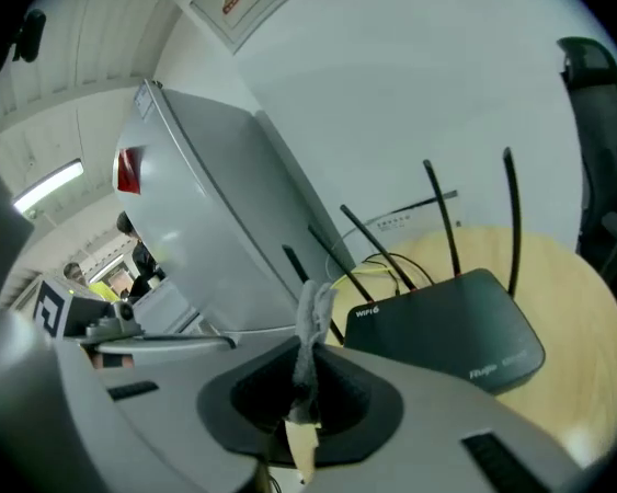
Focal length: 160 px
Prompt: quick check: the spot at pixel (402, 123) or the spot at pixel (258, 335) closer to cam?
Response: the spot at pixel (402, 123)

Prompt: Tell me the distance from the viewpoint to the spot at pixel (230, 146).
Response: 46.1 centimetres

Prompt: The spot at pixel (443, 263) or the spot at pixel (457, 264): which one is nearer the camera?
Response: the spot at pixel (457, 264)

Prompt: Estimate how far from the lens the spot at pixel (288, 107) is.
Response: 44.5 centimetres

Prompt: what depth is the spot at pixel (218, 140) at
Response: 41.7 centimetres

